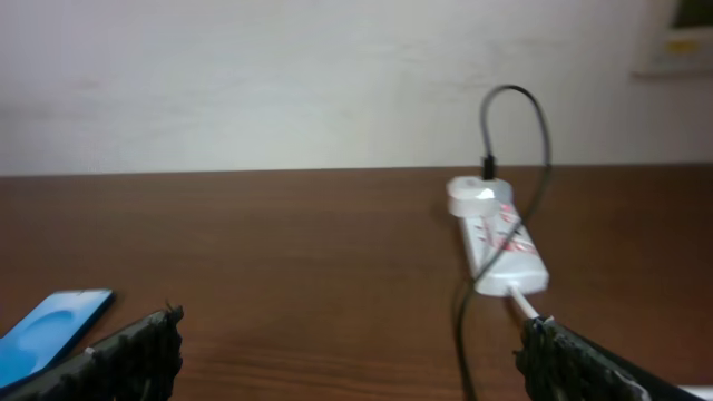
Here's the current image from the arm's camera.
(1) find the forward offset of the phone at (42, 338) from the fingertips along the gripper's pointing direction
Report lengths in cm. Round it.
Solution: about 17 cm
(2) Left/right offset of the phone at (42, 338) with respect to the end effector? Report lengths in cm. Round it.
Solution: left by 29 cm
